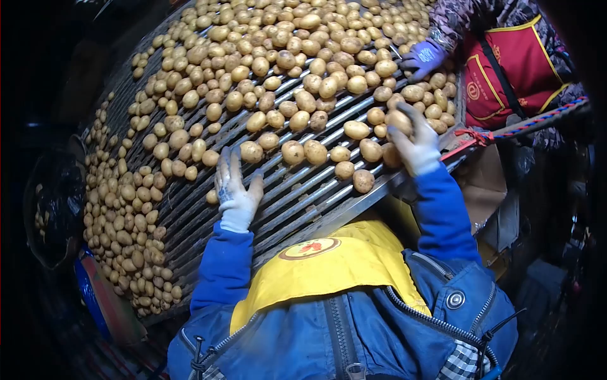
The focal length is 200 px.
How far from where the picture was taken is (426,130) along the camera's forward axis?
27.0 cm

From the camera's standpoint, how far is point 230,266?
1.020 ft

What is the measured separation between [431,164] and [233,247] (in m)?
0.376

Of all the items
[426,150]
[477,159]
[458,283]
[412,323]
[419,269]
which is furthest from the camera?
[477,159]

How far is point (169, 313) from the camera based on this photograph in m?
0.467

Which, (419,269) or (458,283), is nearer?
(458,283)

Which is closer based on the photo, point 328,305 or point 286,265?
point 328,305

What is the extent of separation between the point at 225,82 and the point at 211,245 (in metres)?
0.407

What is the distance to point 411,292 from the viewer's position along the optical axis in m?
0.161

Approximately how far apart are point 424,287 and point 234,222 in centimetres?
32.7

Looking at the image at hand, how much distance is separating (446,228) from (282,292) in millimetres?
275

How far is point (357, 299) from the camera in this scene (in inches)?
5.70

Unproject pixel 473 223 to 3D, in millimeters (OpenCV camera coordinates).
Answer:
(553, 110, 457)

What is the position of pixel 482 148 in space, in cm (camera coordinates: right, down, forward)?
(64.6, -15.1, 47.7)

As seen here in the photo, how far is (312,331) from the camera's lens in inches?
5.15

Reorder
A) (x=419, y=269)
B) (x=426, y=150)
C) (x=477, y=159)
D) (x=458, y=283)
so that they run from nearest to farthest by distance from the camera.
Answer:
(x=458, y=283) → (x=419, y=269) → (x=426, y=150) → (x=477, y=159)

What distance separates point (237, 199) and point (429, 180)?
34.4 cm

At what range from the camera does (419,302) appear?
0.145m

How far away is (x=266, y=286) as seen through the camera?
17.7 cm

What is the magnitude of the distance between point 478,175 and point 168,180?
113.6cm

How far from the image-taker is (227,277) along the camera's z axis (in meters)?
0.303

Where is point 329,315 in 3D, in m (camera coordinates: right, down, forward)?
(0.020, 0.108, 0.143)

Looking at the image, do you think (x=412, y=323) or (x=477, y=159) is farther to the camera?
(x=477, y=159)
